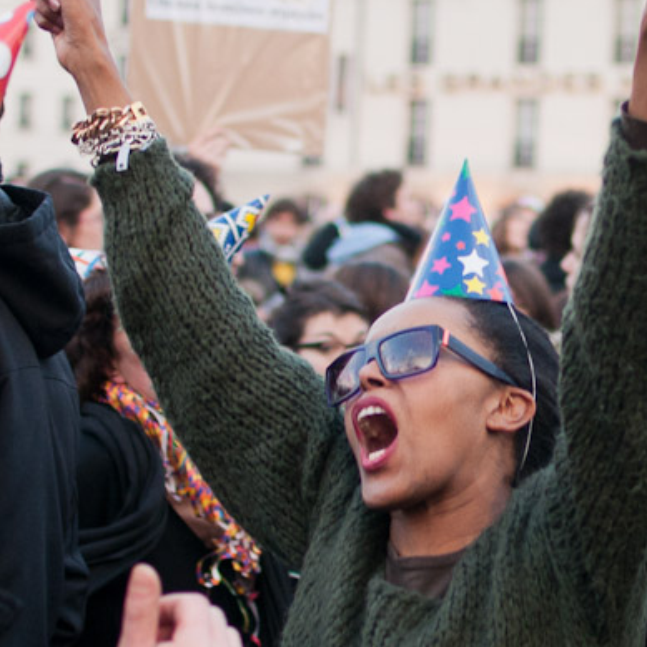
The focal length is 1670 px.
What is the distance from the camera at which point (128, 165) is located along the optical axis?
8.37 ft

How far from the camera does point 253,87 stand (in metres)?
7.23

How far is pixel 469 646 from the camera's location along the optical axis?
7.18 ft

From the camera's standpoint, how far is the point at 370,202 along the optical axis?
8972 mm

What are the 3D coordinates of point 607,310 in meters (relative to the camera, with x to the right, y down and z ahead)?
(0.34, -0.02, 2.02)

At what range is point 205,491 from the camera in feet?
12.4

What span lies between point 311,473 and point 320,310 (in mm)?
2448

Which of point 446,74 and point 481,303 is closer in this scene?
point 481,303

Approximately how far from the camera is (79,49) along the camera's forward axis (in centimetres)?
260

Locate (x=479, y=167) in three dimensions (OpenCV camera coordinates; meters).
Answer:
(4.55, -4.54, 48.78)

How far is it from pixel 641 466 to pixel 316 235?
7.95 metres

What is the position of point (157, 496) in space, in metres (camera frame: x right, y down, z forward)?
(-0.35, 0.37, 3.55)

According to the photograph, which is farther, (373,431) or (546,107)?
(546,107)

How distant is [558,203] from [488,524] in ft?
17.8

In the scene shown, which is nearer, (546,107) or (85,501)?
(85,501)

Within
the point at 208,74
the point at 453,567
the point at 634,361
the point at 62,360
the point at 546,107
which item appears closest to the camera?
the point at 634,361

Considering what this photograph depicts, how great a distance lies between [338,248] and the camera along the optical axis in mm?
8534

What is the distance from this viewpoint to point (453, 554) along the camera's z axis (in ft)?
7.94

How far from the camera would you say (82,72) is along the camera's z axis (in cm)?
261

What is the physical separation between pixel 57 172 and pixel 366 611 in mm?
3592

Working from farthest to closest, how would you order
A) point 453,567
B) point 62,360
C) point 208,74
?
point 208,74, point 62,360, point 453,567

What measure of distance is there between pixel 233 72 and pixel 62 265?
4.54m

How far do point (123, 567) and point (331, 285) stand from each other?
6.04 feet
